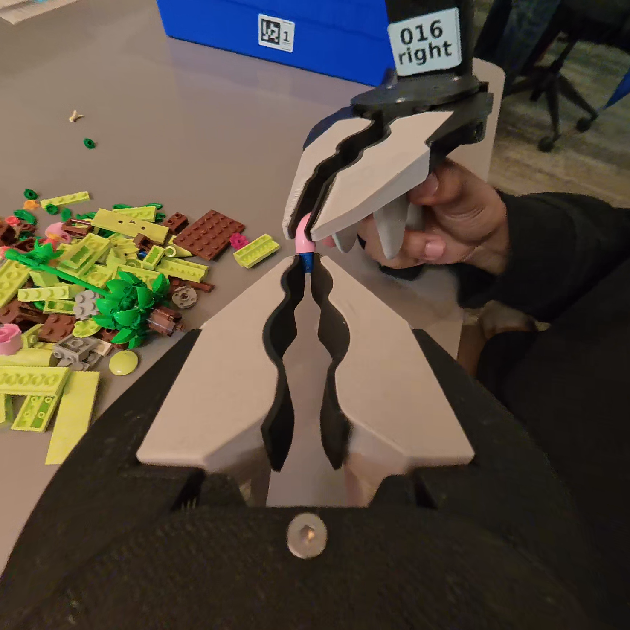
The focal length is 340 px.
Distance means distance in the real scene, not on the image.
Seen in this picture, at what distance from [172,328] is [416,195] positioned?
0.516ft

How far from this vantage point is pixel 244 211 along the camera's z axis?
28.6 cm

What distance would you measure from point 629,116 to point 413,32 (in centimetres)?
278.3

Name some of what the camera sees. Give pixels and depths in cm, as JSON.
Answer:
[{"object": "grey table", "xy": [169, 122], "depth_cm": 32.6}]

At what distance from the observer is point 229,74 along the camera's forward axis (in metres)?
0.380

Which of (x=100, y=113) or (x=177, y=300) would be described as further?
(x=100, y=113)

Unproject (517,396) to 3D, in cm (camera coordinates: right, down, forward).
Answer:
(13.8, 5.5, 23.9)

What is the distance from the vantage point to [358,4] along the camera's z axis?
0.337m

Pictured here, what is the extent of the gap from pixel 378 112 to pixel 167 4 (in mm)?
354

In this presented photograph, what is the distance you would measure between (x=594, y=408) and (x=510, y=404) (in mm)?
55

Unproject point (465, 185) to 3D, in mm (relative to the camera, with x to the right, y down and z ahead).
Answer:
(94, -82, 213)

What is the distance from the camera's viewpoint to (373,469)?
71mm

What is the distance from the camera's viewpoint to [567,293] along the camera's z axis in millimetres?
270

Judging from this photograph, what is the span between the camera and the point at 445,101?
0.174 m

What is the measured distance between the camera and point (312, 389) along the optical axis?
224 millimetres

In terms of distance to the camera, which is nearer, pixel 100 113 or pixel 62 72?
pixel 100 113

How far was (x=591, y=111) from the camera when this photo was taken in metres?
1.812

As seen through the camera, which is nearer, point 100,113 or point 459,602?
point 459,602
